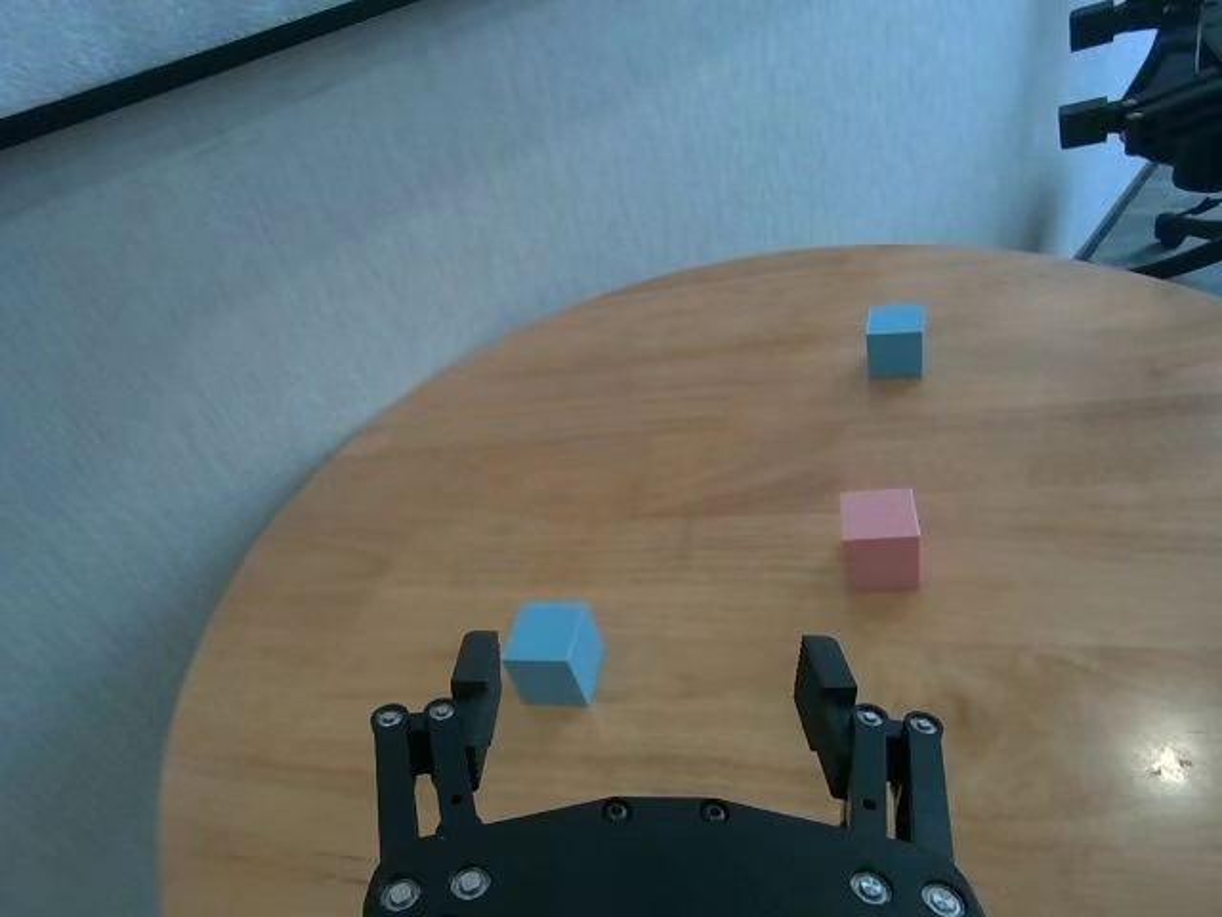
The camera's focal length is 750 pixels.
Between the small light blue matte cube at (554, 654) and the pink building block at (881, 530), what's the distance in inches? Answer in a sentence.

The segment joining the small light blue matte cube at (554, 654) and the pink building block at (881, 530) has a length of 5.5 in.

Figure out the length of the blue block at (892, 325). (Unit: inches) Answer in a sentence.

The maximum extent of the blue block at (892, 325) is roughly 1.6 in.

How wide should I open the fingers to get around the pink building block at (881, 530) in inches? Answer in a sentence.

The real-world width of the pink building block at (881, 530) is close to 1.1 in.

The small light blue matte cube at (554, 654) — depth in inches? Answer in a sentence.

Seen from the camera, the small light blue matte cube at (554, 654) lies at a depth of 11.6 in.

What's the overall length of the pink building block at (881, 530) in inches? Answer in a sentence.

At its longest, the pink building block at (881, 530) measures roughly 1.6 in.

